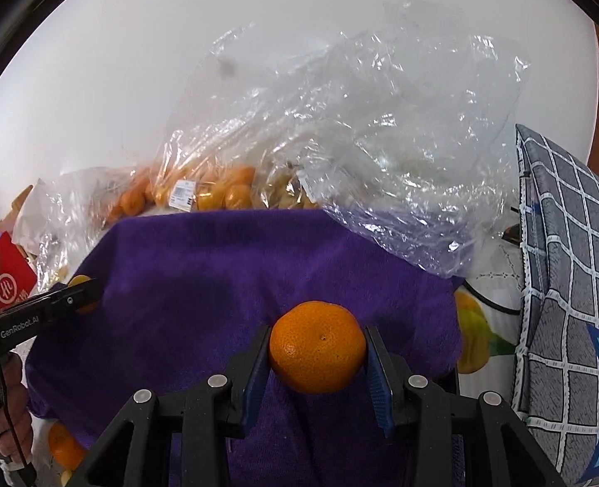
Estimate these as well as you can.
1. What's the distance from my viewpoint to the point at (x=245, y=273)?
20.1 centimetres
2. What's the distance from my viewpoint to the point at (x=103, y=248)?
23.0 centimetres
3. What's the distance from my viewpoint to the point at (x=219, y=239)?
22.4 centimetres
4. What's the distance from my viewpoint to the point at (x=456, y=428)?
5.2 centimetres
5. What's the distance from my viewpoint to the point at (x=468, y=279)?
16.8 centimetres
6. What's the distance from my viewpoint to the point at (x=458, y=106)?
12.8 centimetres
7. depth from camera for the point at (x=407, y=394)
6.5 centimetres
